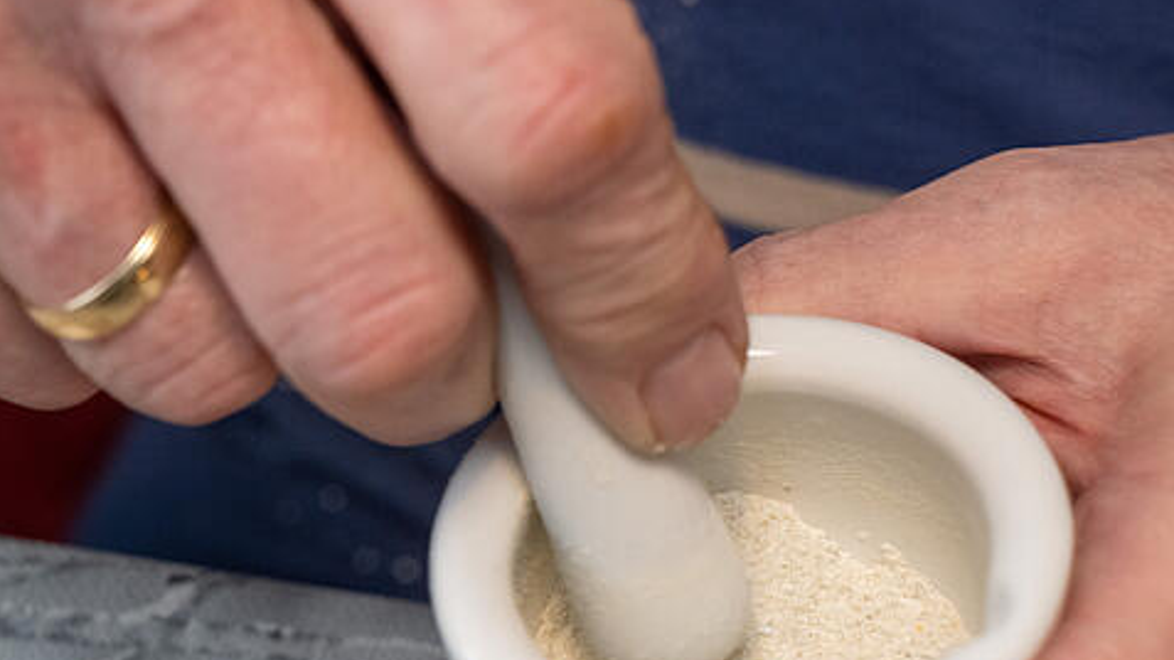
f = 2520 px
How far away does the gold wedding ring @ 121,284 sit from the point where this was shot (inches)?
11.3 in
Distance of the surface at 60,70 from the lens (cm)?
27.7 cm
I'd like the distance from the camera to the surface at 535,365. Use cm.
28.8 cm
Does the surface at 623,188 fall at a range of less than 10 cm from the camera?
No
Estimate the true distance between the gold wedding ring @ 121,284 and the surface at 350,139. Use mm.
38 mm
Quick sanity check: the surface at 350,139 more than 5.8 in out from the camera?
Yes
